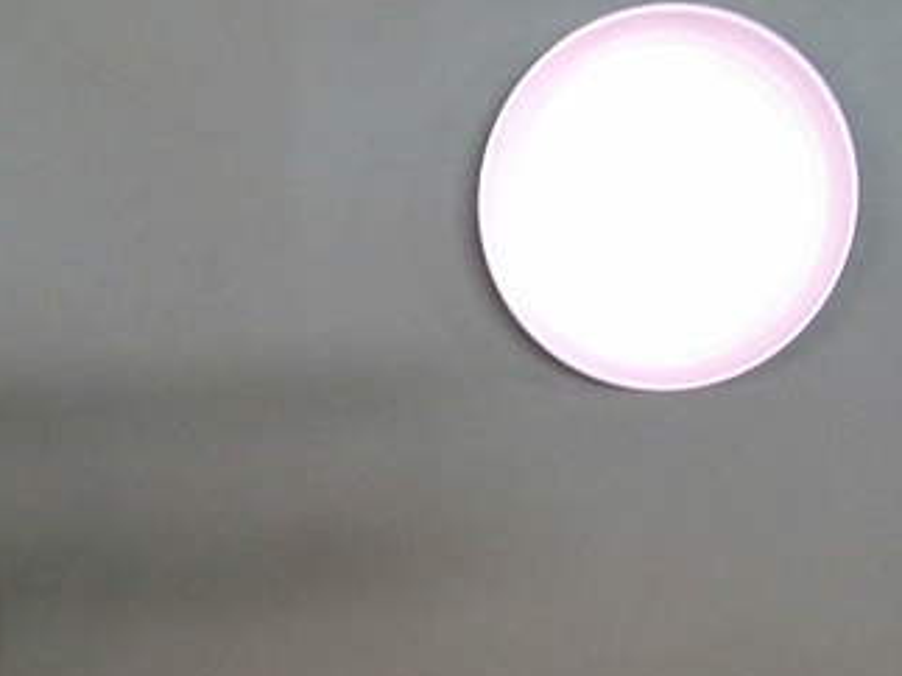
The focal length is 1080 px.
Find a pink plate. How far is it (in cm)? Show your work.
Position in the image: (671, 182)
Endpoints: (531, 333), (806, 59)
Size in pixels = √((806 - 531)² + (333 - 59)²) = 388 px
Physical size ≈ 19.8 cm
Distance from the camera = focal length · physical size / size in pixels = 1080 · 19.8 / 388 = 55.1 cm
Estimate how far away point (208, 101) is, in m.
0.58
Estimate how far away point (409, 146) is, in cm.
58.0
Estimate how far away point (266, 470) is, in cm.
61.2
